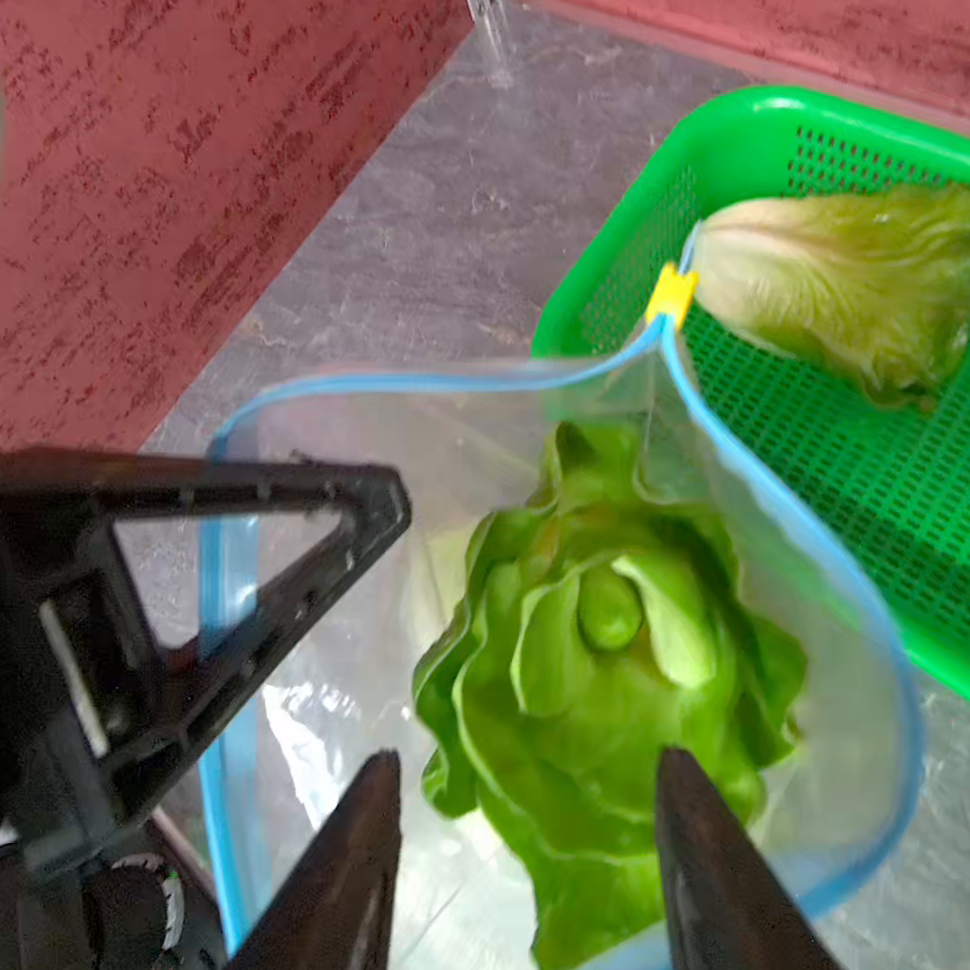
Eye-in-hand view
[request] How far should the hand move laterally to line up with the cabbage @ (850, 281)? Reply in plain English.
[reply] Lining my fingers up with the cabbage @ (850, 281) takes a sideways move of 0.188 m right.
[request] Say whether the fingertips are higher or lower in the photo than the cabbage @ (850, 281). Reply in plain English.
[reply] In the photo, the fingertips appear lower than the cabbage @ (850, 281).
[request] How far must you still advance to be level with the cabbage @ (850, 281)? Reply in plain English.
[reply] Along where the gripper points, the separation between its tips and the cabbage @ (850, 281) is 0.299 m.
